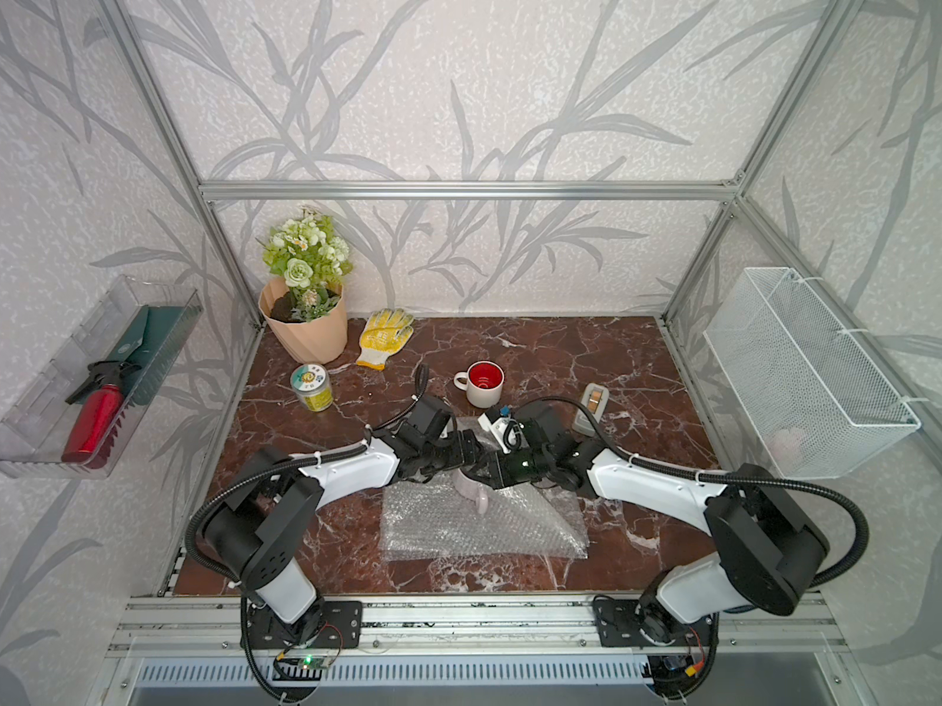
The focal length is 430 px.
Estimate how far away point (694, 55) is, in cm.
78.6
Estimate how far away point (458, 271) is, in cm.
115.9
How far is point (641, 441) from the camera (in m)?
0.98
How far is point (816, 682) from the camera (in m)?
0.71
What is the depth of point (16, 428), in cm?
57.5
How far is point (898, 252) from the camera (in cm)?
65.2
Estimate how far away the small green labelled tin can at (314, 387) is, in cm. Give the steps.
Opposite edges: (302, 364), (325, 410)
Physical size ≈ 12.1 cm
Size in the image = √((325 - 302)² + (410 - 364)²) = 51 px
Distance = focal length × physical size / size in the image = 430 × 12.1 / 51 = 102.0 cm
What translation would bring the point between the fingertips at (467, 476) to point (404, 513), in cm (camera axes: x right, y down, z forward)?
-12.5, 8.2, 2.8
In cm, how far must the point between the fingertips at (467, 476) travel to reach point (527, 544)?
17.1
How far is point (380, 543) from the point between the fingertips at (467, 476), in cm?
21.2
